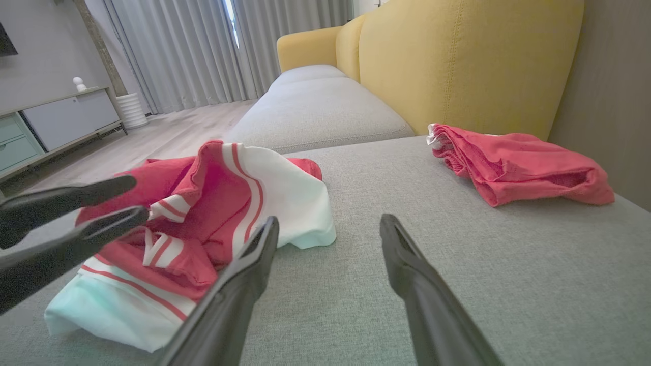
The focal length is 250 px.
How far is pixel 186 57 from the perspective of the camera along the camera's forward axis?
10.466 ft

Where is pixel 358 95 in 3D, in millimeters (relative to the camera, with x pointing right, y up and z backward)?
(120, 393, -912)

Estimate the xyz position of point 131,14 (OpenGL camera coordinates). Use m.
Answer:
(-2.367, 2.299, -2.906)

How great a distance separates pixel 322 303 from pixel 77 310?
0.592 feet

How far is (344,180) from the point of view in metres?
0.327

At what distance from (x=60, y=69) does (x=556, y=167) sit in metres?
3.597

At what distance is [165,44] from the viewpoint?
3101mm

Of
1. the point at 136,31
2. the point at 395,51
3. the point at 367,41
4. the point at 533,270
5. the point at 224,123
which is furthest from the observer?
the point at 136,31

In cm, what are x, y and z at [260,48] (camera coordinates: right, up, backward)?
(-84.2, 200.0, -318.7)

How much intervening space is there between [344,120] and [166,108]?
3793mm

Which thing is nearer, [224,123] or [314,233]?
[314,233]

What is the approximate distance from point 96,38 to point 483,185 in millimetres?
3766

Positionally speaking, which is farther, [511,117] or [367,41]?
[367,41]

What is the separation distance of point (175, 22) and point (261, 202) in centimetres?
397.5

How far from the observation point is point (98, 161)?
74.88 inches

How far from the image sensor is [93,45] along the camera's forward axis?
260.4 cm

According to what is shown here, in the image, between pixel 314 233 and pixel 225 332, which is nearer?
pixel 225 332

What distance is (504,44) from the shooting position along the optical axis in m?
0.483

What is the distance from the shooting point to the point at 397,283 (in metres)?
0.081

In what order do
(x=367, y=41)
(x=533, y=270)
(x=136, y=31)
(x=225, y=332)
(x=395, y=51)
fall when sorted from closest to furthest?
(x=225, y=332)
(x=533, y=270)
(x=395, y=51)
(x=367, y=41)
(x=136, y=31)

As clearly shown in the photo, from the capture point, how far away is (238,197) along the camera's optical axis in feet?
0.707

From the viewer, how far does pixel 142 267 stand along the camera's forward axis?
17.0 centimetres

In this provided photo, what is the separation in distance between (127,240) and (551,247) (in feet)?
1.117
